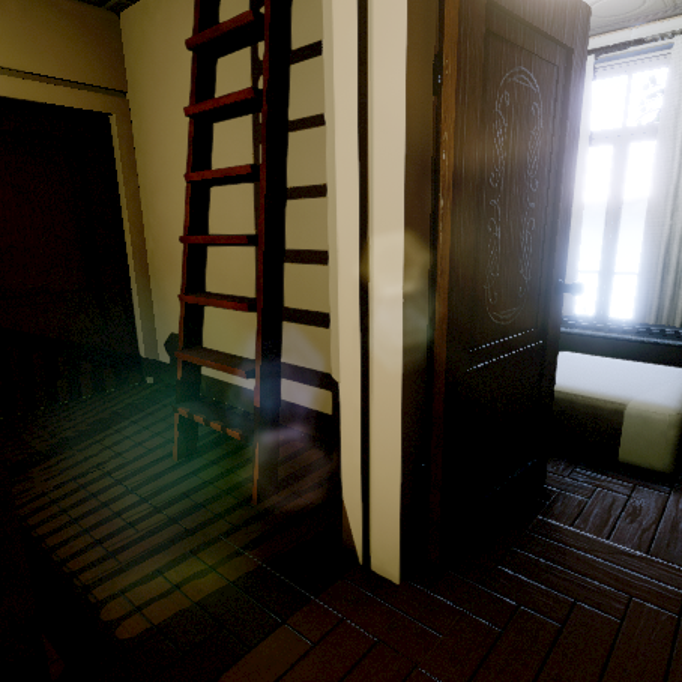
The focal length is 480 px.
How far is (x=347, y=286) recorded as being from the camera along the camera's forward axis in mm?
1633

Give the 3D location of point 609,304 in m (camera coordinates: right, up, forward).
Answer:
(2.48, 0.34, 4.42)

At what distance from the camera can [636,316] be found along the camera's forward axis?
163 inches

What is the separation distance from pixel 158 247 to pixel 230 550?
2.66 m

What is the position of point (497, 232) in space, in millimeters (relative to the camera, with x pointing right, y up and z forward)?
(575, 398, 1762)

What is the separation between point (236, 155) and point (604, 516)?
281cm

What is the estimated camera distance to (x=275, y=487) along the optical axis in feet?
7.71

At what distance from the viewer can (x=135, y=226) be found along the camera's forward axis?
12.7 ft

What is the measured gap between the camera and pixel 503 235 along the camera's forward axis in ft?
5.89

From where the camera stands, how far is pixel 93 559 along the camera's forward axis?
75.4 inches

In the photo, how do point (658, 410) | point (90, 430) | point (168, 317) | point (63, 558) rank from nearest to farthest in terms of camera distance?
point (63, 558) → point (658, 410) → point (90, 430) → point (168, 317)

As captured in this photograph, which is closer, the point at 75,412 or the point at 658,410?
the point at 658,410

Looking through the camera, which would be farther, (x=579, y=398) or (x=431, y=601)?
(x=579, y=398)

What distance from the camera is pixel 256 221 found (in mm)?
3008

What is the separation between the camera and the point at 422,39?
54.8 inches

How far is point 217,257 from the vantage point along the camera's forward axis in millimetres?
3346

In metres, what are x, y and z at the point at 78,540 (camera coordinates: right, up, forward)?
(-1.11, -0.85, 2.04)

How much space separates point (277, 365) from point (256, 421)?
277 millimetres

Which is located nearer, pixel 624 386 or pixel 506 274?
pixel 506 274

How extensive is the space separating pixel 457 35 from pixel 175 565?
2059mm

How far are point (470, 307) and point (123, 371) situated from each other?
3.29 metres

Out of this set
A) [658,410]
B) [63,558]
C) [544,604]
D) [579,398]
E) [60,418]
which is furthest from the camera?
[60,418]

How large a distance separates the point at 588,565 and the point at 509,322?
981 millimetres
